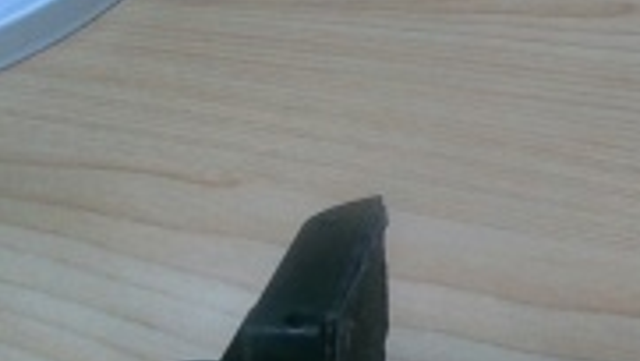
Query: distance the surface at [231, 47] and the surface at [514, 256]
I need it in inches. A rough figure will do. Tell me briefly.
Result: Around 5 inches.
Query: Measured from the camera, is the surface at [30, 168] farther than the surface at [514, 256]? Yes or no?
Result: yes
Query: Would you say the surface at [231, 47] lies more than 12 inches from where the camera is? Yes or no?
Result: no
Query: Determine whether the surface at [507, 327] is located at a distance greater than 4 inches from the camera. Yes or no?
Result: yes
Query: Tell me whether the surface at [387, 5] is closer to the camera than the surface at [549, 256]. Yes or no?
Result: no
